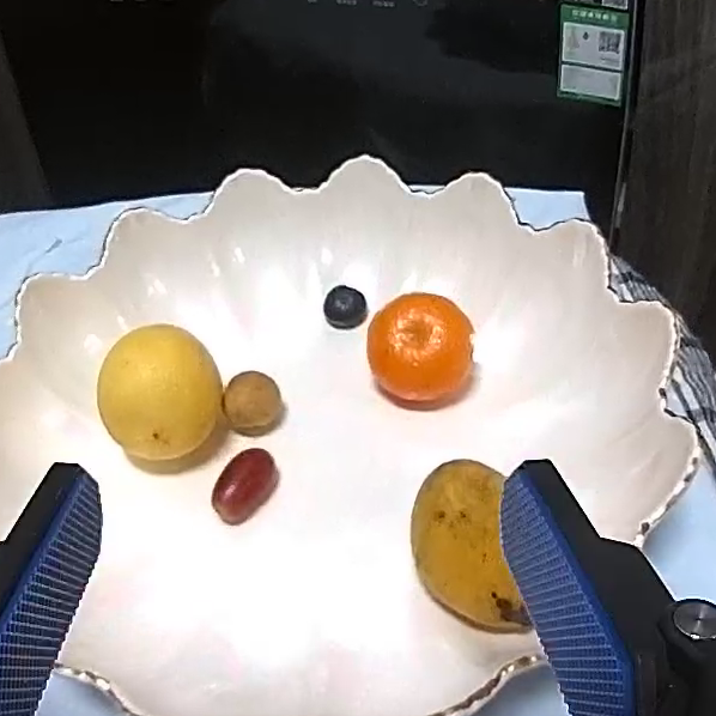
Q: In the wrist camera image, does the tangerine need to be moved right or left to be at the lemon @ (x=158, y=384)?
A: left
Q: Looking at this image, is the white scalloped bowl @ (x=285, y=623) placed to the right or the left of the lemon?
A: right
Q: Is the lemon skinnier than 20 mm? True or false?
A: false
Q: Considering the gripper fingers open to 80 mm, is the tangerine narrow enough to fit between them? True or false?
A: true
Q: Moving the lemon toward the white scalloped bowl @ (x=285, y=623): up or down, as seen in the picture?
A: down
Q: In image coordinates, must the white scalloped bowl @ (x=285, y=623) move up or down to reach the tangerine?
A: up
